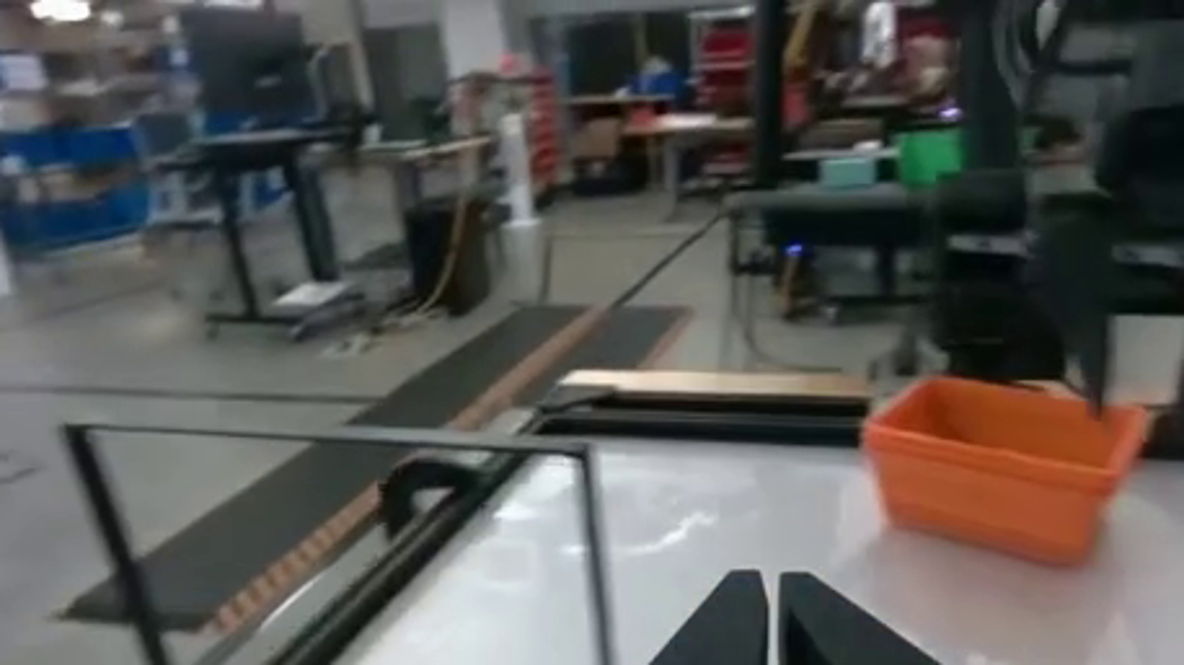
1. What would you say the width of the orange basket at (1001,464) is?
14.5 centimeters
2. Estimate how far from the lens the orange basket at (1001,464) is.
49.4 centimeters
